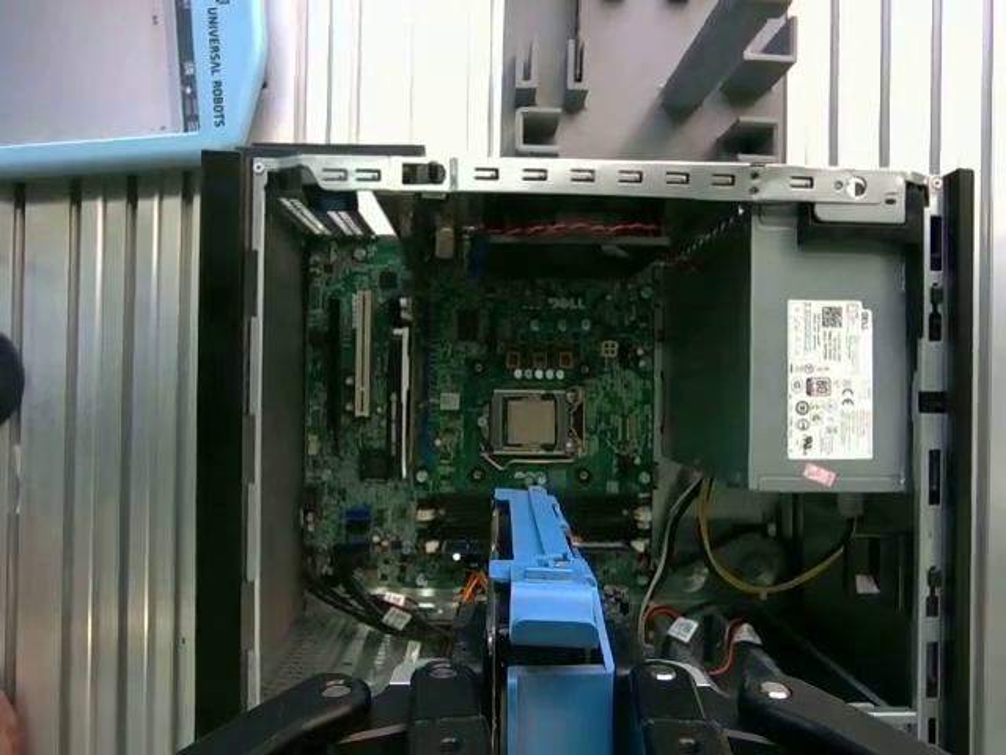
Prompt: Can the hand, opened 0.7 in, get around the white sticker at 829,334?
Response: nope

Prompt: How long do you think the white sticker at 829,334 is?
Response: 3.0 in

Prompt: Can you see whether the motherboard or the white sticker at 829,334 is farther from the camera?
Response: the motherboard

